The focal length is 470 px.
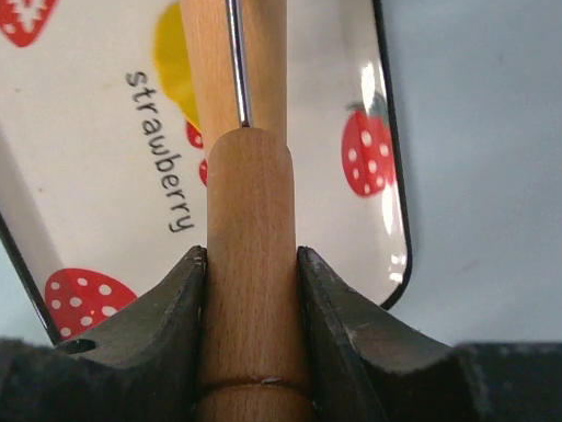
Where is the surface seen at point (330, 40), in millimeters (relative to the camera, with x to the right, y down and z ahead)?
(33, -115, 316)

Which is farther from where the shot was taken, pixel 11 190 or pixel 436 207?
pixel 436 207

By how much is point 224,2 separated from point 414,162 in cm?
25.5

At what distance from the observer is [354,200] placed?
36.4 centimetres

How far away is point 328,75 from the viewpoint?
1.059 feet

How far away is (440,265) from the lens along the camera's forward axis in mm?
422

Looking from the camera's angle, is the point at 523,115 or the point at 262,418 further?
the point at 523,115

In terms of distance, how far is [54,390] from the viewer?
3.7 cm

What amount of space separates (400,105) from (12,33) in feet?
0.85

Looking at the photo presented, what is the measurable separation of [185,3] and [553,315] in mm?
498

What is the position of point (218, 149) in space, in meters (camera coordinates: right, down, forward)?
(-0.020, -0.020, 0.150)

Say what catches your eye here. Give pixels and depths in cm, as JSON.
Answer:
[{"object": "wooden roller", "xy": [204, 35], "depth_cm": 16.7}]

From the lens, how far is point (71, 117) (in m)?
0.27

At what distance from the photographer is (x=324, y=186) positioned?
1.150ft

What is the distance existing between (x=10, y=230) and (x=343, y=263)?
0.24 meters

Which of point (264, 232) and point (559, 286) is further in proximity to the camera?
point (559, 286)

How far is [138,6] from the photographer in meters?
0.27

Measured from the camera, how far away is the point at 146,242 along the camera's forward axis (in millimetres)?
311
